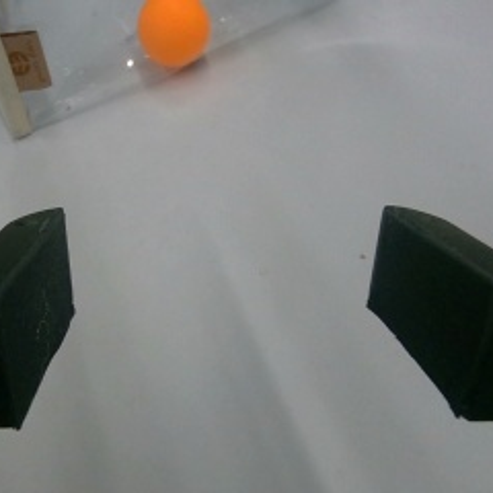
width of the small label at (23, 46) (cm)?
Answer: 1.7
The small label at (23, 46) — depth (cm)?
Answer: 21.4
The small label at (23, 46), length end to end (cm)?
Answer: 2.9
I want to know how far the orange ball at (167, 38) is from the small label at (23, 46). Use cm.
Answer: 7.4
